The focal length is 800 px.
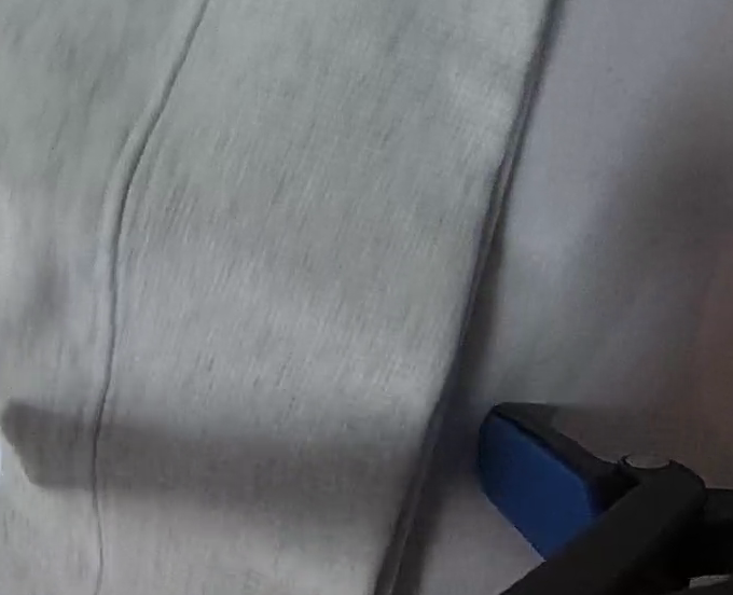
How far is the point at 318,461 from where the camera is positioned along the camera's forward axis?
137mm

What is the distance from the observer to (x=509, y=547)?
0.471ft

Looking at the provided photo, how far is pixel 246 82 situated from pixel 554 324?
0.066m

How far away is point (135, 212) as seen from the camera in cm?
13.6

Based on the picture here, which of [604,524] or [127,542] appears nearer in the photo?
[604,524]

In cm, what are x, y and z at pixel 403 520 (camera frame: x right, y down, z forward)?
(0.7, 4.0, 13.9)

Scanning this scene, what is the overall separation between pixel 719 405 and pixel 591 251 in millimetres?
38

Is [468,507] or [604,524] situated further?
[468,507]

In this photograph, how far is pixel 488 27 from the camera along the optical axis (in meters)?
0.126

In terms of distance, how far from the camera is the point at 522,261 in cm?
13.2

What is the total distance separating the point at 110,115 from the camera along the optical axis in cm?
13.6

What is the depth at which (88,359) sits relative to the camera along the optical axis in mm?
142

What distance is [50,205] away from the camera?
0.139 meters

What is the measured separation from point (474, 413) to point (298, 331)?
35 millimetres

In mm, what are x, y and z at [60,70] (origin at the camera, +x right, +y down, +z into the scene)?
(-56, -42, 136)

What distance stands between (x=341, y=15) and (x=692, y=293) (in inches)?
3.03

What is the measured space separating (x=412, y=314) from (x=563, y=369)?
0.095ft

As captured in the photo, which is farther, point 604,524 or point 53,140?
point 53,140

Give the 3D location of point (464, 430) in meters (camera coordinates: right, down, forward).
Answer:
(0.018, 0.024, 0.141)

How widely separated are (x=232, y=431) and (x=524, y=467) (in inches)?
2.01

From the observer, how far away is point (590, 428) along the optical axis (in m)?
0.139
